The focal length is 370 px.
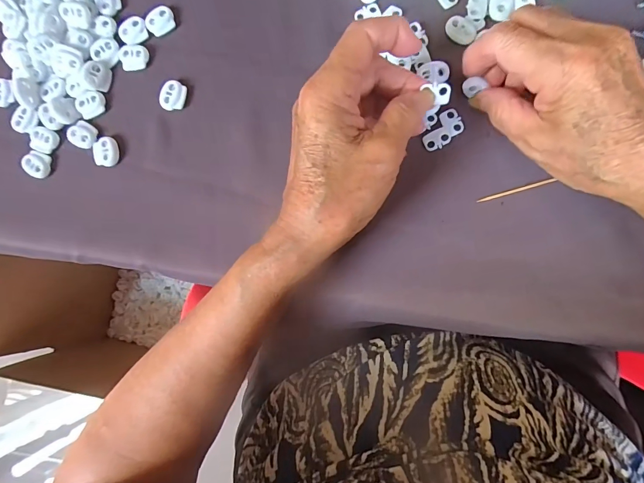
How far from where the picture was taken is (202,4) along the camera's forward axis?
11.44 inches

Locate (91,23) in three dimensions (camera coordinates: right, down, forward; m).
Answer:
(-0.177, -0.167, 0.290)

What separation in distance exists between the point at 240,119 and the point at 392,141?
0.134m

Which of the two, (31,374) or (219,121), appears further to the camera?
(31,374)

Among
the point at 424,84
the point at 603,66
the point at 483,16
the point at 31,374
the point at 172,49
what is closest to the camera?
the point at 603,66

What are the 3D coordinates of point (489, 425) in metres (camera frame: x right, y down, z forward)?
(0.104, 0.114, 0.226)

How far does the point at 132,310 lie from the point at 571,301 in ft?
2.627

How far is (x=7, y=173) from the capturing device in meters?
0.297

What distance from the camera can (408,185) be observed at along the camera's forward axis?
25.9 centimetres

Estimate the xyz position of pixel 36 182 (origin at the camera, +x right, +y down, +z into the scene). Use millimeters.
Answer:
(-224, -46, 297)

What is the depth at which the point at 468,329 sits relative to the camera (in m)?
0.255

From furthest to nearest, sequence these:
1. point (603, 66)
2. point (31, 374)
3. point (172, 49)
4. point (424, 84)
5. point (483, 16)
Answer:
point (31, 374) → point (172, 49) → point (483, 16) → point (424, 84) → point (603, 66)

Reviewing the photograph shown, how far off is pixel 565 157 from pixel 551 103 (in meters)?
0.031

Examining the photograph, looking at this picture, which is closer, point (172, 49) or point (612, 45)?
point (612, 45)

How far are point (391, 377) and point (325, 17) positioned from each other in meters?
0.268

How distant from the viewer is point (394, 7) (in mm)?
266

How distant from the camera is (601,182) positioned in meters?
0.195

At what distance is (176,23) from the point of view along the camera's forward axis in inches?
11.39

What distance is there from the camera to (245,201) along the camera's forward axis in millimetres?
277

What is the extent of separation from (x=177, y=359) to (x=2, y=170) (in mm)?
220

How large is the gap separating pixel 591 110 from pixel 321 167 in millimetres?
139

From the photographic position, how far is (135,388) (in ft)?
0.750
